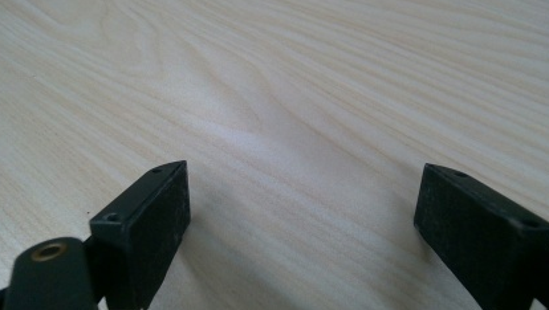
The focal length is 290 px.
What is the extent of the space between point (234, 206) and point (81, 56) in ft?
0.366

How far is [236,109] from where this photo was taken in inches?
4.91

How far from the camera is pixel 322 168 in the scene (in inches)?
4.36

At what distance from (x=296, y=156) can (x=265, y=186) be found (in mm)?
17

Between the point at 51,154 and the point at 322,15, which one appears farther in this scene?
the point at 322,15

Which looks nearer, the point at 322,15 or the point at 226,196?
the point at 226,196

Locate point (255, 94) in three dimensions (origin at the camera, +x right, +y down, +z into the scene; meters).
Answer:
(-0.008, -0.027, 0.128)

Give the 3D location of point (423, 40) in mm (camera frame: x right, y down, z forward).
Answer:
(75, -58, 145)

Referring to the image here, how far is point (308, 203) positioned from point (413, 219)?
3.7 cm

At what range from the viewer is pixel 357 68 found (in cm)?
13.6

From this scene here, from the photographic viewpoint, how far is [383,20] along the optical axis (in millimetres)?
153

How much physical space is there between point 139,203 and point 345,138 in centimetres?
8.1

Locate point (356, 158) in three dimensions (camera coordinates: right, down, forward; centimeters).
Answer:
(3.2, 0.1, 11.3)

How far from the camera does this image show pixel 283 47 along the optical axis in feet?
0.470

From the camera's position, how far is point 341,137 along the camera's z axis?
11.8 centimetres

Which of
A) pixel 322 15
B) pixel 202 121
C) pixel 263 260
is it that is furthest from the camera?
pixel 322 15

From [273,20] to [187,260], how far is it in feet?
0.409

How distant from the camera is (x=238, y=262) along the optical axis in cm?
9.4

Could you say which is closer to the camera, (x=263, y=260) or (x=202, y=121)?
(x=263, y=260)

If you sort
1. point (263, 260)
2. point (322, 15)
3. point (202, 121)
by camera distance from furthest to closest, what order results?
point (322, 15), point (202, 121), point (263, 260)

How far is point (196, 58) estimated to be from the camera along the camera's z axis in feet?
0.457

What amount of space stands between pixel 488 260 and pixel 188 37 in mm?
149

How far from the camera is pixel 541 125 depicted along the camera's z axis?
0.119 m
